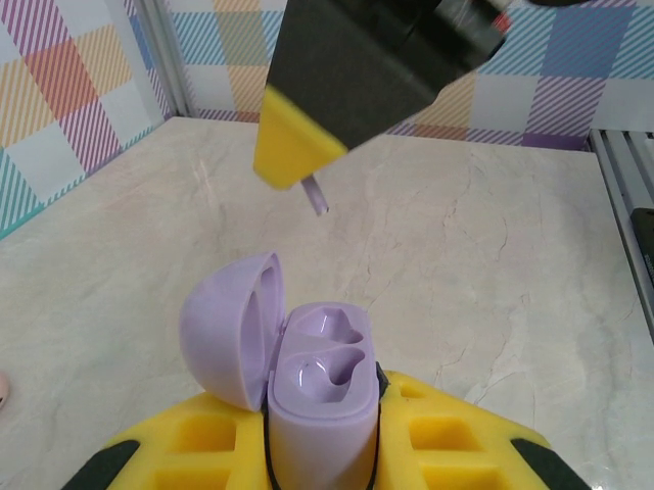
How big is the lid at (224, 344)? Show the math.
Physical size ≈ 2.7 cm
Opposite edges: (212, 393), (247, 258)
Size in the image = √((247 - 212)² + (393 - 258)²) = 139 px
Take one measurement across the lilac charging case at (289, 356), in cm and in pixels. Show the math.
Physical size ≈ 4.3 cm
Opposite edges: (222, 270), (373, 464)
Size in the image = √((373 - 222)² + (464 - 270)²) = 246 px
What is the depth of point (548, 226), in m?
0.443
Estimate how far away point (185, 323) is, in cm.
6.8
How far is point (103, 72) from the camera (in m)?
0.650
